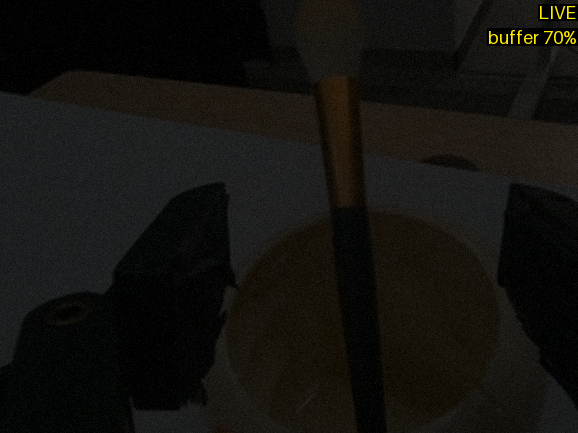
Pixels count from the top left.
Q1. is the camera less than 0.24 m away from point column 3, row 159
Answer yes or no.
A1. No.

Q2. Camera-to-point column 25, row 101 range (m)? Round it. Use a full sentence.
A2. Seen from the camera, point column 25, row 101 lies at a depth of 0.56 m.

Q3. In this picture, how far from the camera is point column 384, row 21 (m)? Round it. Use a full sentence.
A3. The distance between the camera and point column 384, row 21 comes out to 1.65 m.

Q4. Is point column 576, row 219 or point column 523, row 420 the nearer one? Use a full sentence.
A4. Between point column 576, row 219 and point column 523, row 420, the one closer to the camera is point column 576, row 219.

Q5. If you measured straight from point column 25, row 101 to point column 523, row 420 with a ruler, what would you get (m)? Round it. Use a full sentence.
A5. Point column 25, row 101 and point column 523, row 420 sit about 0.60 m from each other.

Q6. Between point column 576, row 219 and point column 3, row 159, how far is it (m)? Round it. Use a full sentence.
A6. The straight-line distance between point column 3, row 159 and point column 576, row 219 is 0.50 m.

